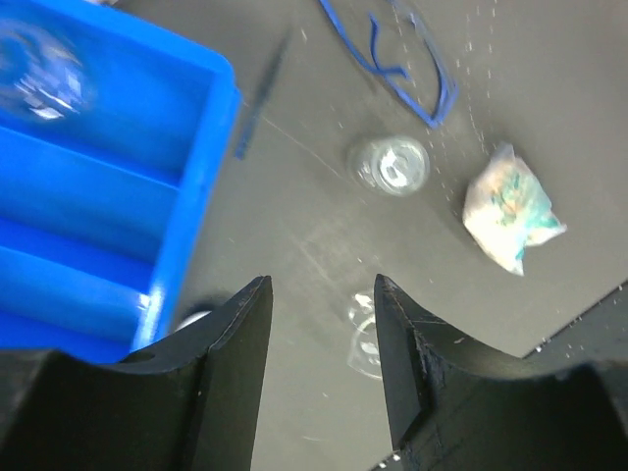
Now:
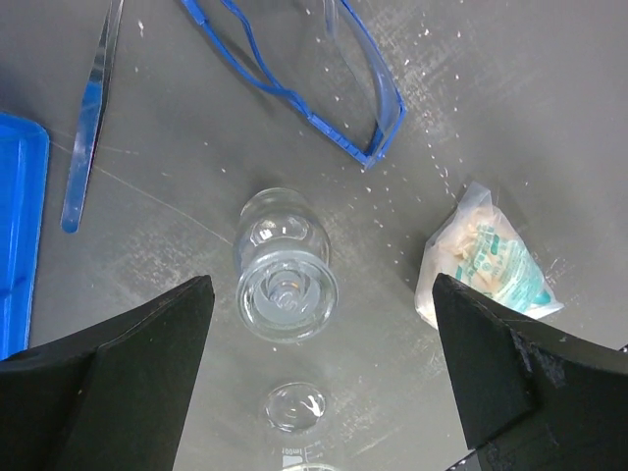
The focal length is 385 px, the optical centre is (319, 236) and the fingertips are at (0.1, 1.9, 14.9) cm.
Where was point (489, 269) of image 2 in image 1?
[513, 198]
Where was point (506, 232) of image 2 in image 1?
[525, 171]
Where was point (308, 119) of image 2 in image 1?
[397, 92]
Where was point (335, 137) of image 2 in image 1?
[412, 106]
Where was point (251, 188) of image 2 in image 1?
[357, 139]
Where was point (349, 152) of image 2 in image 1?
[421, 117]
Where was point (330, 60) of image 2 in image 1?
[412, 62]
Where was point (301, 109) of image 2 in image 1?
[393, 86]
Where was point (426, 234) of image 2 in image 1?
[468, 179]
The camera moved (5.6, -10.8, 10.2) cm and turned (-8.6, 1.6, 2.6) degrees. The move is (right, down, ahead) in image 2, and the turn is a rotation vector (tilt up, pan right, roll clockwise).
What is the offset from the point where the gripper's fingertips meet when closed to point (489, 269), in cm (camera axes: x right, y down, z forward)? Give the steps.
Match in image 1: (513, 198)
Lens distortion: small
Corrected for the turn = (513, 198) rotated by (8.6, -1.6, -2.6) degrees = (502, 131)
Shift in y = 131 - 269 = -138 px
Pixels from centre = 131 - 236 = -105 px
Depth = (focal length × move down - pixels from centre × move ahead) / shift = (385 × (-10.8) - (-105) × 10.2) / (-138) = (-4158 - (-1071)) / (-138) = -3087 / (-138) = 22.4 cm
Right of the camera = (x - centre x) × depth / focal length = (489 - 319) × 22.4 / 385 = 9.9 cm
Down from the camera = (y - centre y) × depth / focal length = (269 - 236) × 22.4 / 385 = 1.9 cm
From the fingertips = (right, down, depth) - fingertips = (9.9, 1.9, 22.4) - (0.1, 1.9, 14.9) = (9.8, 0.0, 7.5) cm
Between the fingers? no
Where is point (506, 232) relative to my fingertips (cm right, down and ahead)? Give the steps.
Match in image 1: (525, 171)
Lens distortion: small
Corrected for the turn = (525, 171) rotated by (8.6, -1.6, -2.6) degrees = (515, 102)
Shift in y = 102 - 232 = -130 px
Pixels from centre = 102 - 236 = -134 px
Depth = (focal length × move down - pixels from centre × move ahead) / shift = (385 × (-10.8) - (-134) × 10.2) / (-130) = (-4158 - (-1366.8)) / (-130) = -2791.2 / (-130) = 21.5 cm
Right of the camera ≈ 10.6 cm
Down from the camera ≈ -0.2 cm
From the fingertips = (right, down, depth) - fingertips = (10.6, -0.2, 21.5) - (0.1, 1.9, 14.9) = (10.5, -2.1, 6.6) cm
Between the fingers? no
